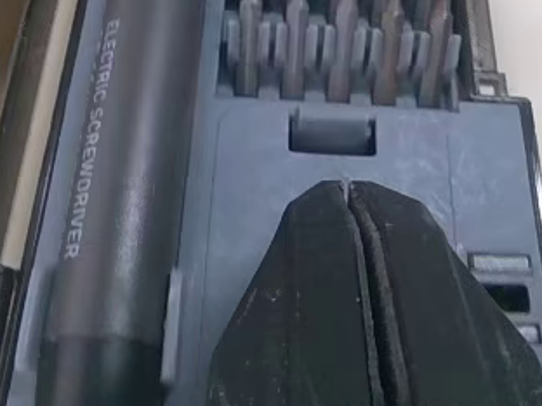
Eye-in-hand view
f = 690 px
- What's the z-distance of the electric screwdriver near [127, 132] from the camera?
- 10.2 cm
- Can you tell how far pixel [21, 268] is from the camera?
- 10.4 cm
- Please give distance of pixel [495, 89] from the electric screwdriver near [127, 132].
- 6.4 cm
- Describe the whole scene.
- A dark cylindrical tool labelled "ELECTRIC SCREWDRIVER" lies along the left side of a grey-blue tray. A row of metal bits sits in slots at the top, and a dark rectangular recess is below them. The black gripper fingers reach in from the bottom of the view, over the tray.
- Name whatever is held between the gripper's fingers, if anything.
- Nothing visible
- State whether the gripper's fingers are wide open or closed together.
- Closed together
